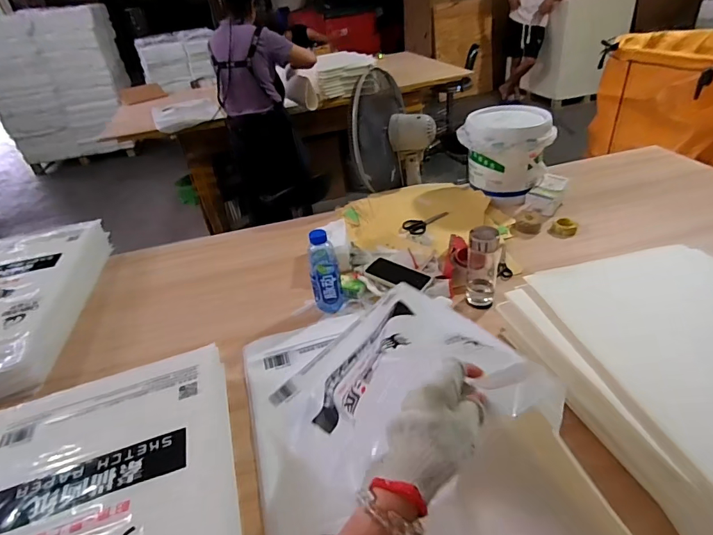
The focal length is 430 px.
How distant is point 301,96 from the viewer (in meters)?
2.29

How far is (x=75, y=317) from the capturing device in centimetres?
104.0

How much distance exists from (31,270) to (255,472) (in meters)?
0.86

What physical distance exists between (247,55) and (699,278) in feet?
6.23

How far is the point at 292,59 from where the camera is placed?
205.4 centimetres

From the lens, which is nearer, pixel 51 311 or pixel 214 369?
pixel 214 369

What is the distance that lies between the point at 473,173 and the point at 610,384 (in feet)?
2.72

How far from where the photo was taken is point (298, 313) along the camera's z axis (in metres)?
1.02

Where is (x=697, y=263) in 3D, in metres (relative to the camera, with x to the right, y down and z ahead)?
(0.676, -0.010, 0.849)

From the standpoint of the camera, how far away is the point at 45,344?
3.063 ft

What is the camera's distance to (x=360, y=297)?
1.03 metres

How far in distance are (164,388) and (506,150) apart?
3.387 feet

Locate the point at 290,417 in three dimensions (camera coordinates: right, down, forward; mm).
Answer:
(-118, 267, 777)

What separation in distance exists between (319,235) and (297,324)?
0.724ft

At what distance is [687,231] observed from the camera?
4.384ft

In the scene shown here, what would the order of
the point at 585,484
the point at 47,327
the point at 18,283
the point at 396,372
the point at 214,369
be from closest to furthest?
1. the point at 585,484
2. the point at 396,372
3. the point at 214,369
4. the point at 47,327
5. the point at 18,283

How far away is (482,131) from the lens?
121.7cm

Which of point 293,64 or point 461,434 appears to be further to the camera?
point 293,64

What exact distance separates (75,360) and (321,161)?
1914mm

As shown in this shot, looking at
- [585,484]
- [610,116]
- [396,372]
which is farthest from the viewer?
[610,116]

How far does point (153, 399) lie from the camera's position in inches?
29.40

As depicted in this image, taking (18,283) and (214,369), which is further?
(18,283)

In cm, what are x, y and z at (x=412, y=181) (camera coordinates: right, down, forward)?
(19.9, -31.1, 152.1)
